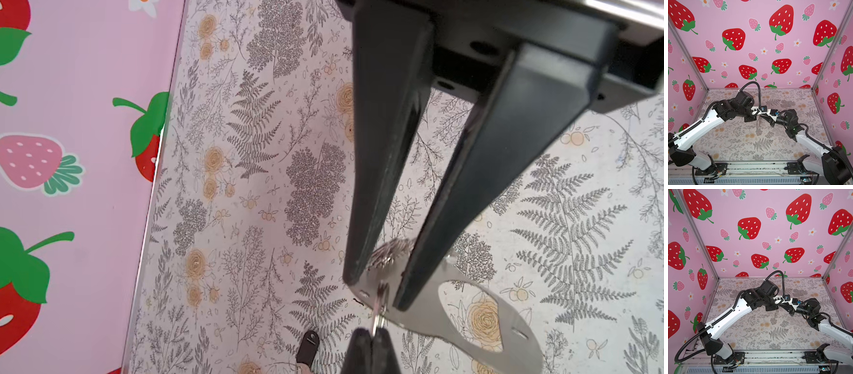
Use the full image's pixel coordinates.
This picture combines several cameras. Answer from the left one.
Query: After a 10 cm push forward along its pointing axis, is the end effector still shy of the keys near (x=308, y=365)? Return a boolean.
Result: True
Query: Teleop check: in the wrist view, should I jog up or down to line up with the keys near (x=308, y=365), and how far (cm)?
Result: down 30.1
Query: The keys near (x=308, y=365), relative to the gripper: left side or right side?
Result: left
